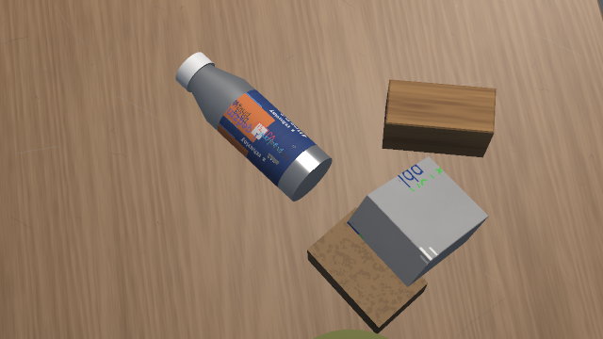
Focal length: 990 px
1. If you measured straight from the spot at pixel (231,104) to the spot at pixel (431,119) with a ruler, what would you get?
around 15.0 centimetres
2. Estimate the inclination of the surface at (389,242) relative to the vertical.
around 33 degrees
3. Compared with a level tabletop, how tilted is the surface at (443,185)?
around 33 degrees
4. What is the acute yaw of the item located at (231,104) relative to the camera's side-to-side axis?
around 44 degrees
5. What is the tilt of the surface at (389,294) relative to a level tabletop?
around 0 degrees
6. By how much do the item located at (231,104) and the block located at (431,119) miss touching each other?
around 4.2 centimetres
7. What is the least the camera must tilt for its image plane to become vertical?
around 72 degrees
